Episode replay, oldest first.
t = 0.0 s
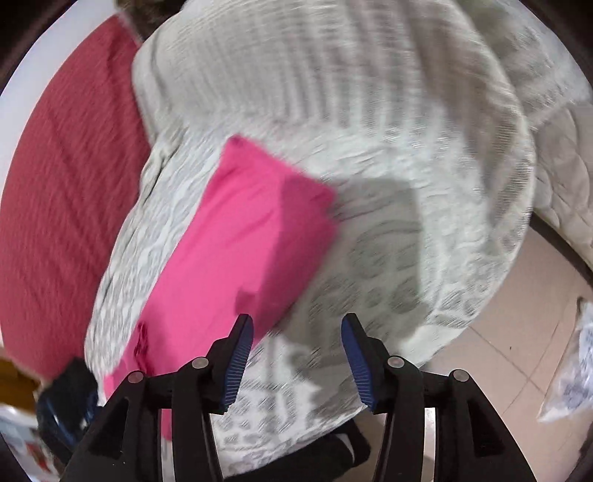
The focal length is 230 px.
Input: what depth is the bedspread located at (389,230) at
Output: 134 mm
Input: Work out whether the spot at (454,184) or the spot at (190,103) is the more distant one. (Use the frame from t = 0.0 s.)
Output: The spot at (190,103)
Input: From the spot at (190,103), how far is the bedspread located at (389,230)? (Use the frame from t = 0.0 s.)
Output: 398 mm
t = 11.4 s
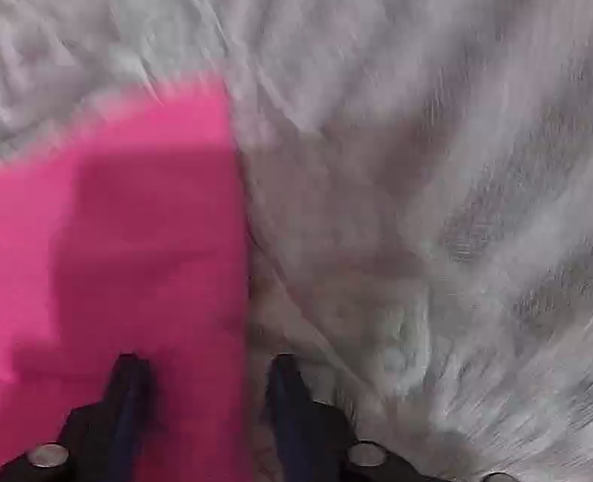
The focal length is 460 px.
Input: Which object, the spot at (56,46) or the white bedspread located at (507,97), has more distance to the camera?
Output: The spot at (56,46)
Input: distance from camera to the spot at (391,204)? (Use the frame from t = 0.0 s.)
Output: 136 mm
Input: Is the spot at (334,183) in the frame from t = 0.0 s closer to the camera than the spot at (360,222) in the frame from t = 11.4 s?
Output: No
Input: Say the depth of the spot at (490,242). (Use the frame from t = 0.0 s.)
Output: 108 mm
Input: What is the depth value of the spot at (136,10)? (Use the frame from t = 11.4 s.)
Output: 149 mm
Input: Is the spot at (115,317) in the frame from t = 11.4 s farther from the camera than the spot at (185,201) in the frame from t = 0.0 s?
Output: No
